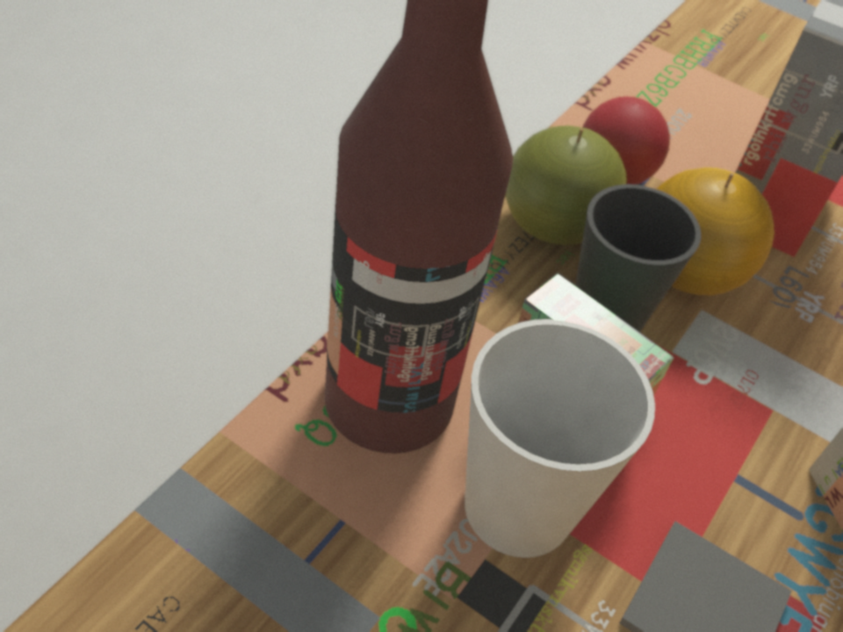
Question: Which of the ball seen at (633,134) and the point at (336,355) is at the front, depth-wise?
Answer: The point at (336,355)

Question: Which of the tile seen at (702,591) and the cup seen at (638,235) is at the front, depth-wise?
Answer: The tile

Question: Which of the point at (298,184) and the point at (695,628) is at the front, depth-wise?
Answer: The point at (695,628)

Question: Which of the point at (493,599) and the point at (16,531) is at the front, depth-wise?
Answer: The point at (493,599)

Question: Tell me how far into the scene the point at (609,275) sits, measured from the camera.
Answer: Roughly 540 mm

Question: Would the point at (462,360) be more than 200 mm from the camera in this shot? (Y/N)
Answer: Y

